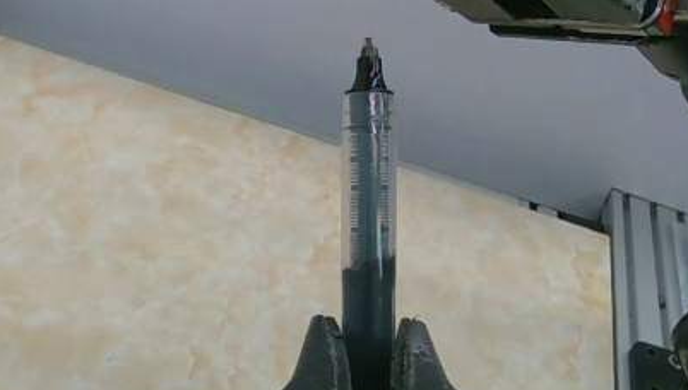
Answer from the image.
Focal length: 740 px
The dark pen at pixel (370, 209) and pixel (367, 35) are 62 centimetres apart.
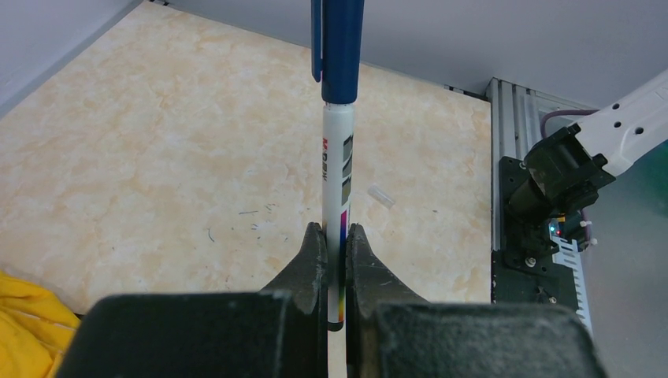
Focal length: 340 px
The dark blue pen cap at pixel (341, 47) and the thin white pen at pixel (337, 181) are 4 centimetres apart.
